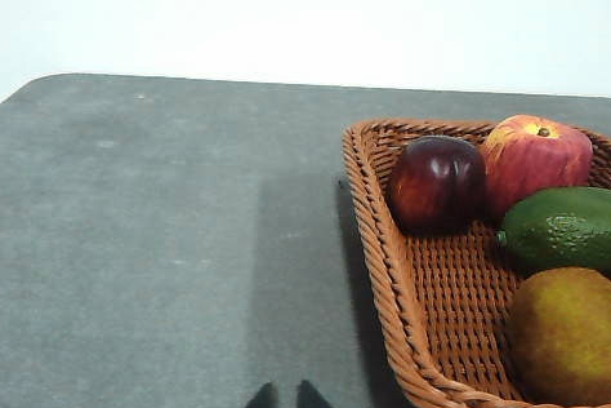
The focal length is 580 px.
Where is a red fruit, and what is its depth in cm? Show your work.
Position in the image: (437, 177)
Endpoints: (435, 136), (435, 233)
Size in the image = 233 − 136 = 97 px
Actual size ≈ 6.3 cm
Distance from the camera = focal length × actual size ÷ size in the image = 580 × 6.3 ÷ 97 = 37.7 cm
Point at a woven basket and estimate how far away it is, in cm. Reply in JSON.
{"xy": [442, 289], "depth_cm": 34.4}
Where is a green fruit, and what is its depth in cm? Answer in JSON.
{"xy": [563, 226], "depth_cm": 32.8}
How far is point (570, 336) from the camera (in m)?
0.251
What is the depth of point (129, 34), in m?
0.672
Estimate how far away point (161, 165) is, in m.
0.497
